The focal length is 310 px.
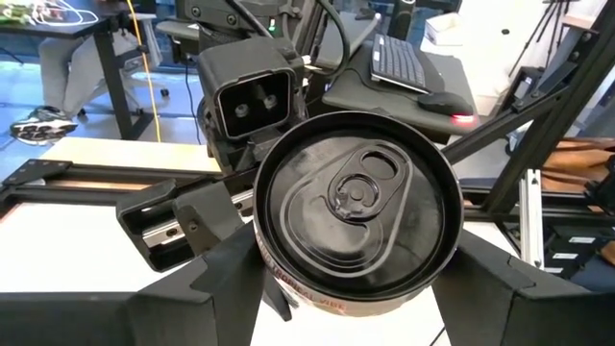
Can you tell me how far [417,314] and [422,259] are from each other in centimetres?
32.2

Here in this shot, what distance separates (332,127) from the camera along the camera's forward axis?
0.096m

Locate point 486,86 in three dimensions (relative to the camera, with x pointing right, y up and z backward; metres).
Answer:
(1.431, 0.724, -2.499)

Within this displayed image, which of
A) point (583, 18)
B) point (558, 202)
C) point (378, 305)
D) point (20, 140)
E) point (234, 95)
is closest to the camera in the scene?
point (378, 305)

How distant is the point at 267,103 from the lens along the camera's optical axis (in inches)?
7.07

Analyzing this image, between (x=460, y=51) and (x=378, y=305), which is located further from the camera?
(x=460, y=51)

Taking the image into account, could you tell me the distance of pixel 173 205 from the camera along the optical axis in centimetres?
16.1

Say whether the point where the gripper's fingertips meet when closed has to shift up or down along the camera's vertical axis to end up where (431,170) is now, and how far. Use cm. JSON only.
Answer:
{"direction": "up", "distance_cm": 2.1}

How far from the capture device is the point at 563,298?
5.4cm

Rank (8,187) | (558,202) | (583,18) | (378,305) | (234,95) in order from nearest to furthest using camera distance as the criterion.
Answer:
(378,305) → (234,95) → (8,187) → (558,202) → (583,18)

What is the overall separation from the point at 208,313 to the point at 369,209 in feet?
0.153

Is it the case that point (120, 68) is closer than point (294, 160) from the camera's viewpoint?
No

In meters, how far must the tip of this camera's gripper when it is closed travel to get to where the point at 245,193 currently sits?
0.094

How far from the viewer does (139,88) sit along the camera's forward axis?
231.3 centimetres

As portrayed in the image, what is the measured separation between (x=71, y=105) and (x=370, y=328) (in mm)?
2256

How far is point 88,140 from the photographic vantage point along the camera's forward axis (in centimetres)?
53.5

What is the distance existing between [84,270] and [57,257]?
0.134 feet

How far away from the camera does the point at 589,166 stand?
962mm

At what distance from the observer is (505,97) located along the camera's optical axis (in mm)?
2472

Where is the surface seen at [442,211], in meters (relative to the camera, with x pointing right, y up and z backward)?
(0.037, -0.010, -0.086)

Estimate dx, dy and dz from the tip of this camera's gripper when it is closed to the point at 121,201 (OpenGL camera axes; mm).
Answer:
(-110, 6, -54)

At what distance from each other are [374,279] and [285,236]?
0.99 inches

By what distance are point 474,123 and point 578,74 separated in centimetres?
27.6

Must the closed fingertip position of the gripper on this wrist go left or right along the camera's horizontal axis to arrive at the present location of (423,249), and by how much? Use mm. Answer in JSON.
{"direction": "right", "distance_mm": 20}

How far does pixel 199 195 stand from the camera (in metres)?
0.162

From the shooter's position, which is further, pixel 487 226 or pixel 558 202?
pixel 558 202

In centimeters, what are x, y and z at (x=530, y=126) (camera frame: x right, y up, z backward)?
(29.3, 6.6, -40.8)
